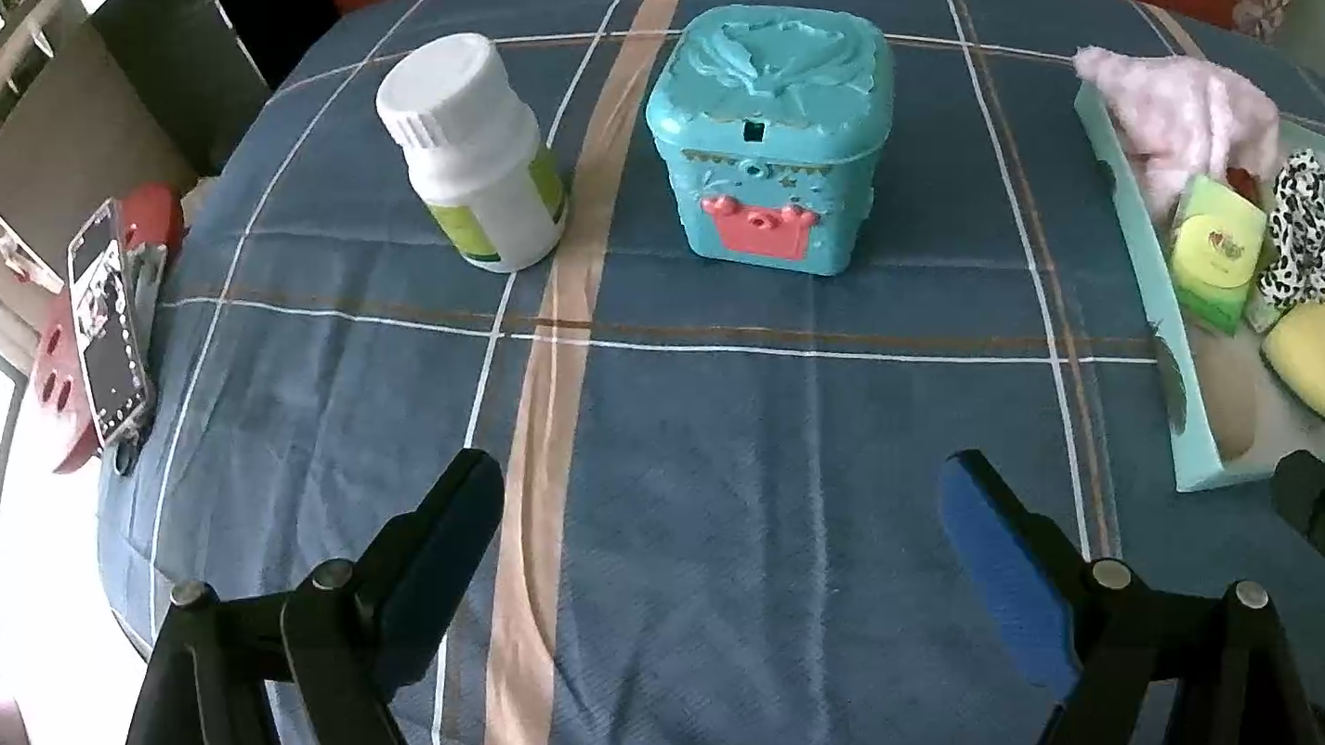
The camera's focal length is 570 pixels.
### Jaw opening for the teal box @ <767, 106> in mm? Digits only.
76

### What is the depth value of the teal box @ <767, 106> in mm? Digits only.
171

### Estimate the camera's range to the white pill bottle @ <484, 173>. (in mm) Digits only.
199

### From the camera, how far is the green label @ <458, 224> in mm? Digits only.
216

